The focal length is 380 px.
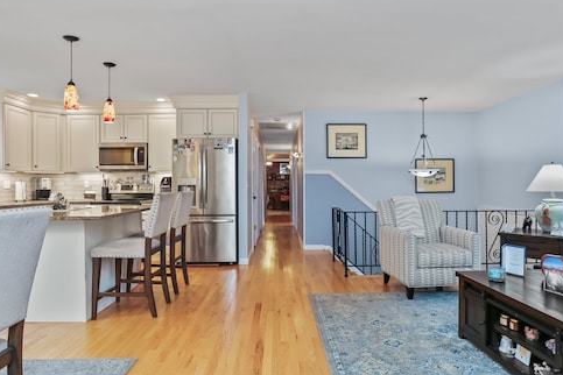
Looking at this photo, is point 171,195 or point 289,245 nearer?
point 171,195

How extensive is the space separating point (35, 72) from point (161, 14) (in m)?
2.46

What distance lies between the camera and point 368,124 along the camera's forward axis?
268 inches

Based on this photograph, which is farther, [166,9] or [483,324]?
[166,9]

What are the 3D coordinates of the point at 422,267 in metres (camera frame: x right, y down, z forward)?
(1.32, 0.75, 3.52)

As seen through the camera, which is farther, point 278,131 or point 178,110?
point 278,131

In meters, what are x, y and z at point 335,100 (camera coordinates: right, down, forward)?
(0.84, -1.34, 5.91)

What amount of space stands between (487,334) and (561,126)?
375 cm

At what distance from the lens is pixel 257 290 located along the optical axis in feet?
13.1

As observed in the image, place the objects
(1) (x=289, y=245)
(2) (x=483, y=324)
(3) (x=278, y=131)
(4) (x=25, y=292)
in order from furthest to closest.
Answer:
(3) (x=278, y=131), (1) (x=289, y=245), (2) (x=483, y=324), (4) (x=25, y=292)

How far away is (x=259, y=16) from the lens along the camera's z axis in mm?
3002

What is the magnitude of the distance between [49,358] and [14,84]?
160 inches

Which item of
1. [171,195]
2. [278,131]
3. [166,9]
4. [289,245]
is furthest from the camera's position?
[278,131]

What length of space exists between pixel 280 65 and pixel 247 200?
2183 mm

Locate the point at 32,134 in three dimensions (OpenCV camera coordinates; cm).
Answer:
(-377, -80, 583)

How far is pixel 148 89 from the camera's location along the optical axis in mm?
5170

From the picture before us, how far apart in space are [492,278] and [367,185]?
4372mm

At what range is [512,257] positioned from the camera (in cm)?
265

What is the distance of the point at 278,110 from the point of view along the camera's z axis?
656cm

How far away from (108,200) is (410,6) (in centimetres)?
519

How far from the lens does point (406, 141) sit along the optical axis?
6823mm

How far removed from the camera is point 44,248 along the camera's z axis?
10.2ft

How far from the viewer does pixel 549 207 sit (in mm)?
3938
